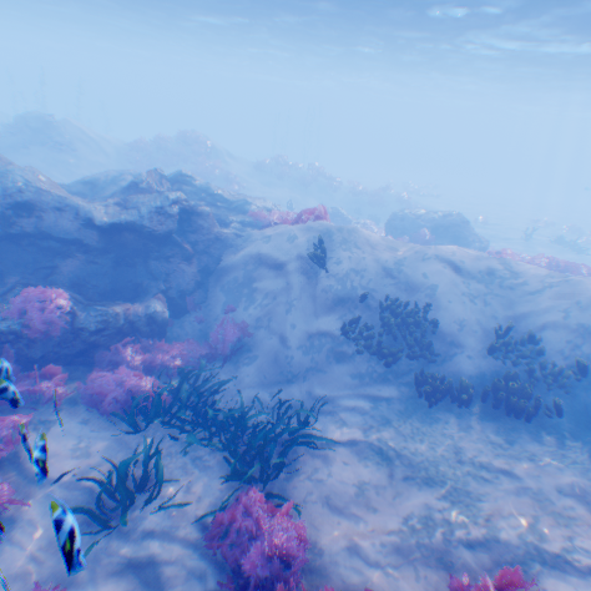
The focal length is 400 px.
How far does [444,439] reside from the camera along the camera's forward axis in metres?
8.83

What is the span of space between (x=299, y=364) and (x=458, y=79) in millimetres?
44483

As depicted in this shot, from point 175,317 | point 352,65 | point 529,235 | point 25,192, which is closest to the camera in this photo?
point 25,192

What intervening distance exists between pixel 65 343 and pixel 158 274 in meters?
3.30

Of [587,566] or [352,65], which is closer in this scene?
[587,566]

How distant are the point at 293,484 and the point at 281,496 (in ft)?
2.05

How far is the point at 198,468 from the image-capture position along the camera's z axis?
8107 mm

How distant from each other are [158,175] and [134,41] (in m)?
44.6

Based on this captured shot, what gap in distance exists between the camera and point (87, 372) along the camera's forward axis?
9.11 metres

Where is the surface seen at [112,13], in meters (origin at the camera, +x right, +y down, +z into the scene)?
(-15.12, -23.46, 31.68)

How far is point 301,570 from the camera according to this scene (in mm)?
6435

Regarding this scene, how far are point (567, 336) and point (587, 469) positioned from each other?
3.72 meters

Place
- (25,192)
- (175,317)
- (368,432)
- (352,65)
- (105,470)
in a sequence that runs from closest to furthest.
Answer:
(105,470), (368,432), (25,192), (175,317), (352,65)

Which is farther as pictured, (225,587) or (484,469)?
(484,469)

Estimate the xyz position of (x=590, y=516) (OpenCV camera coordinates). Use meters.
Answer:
(4.84, 3.60, 6.73)

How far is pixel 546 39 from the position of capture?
22405 millimetres

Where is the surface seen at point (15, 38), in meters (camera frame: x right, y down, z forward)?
(-43.77, -40.43, 60.47)

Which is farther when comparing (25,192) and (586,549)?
(25,192)

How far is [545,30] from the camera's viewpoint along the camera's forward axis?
20755 millimetres

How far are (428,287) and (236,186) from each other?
2069 centimetres

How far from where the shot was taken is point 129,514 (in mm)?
7120

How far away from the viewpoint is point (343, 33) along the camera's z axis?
2778 centimetres

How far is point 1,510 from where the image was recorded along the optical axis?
6704 millimetres
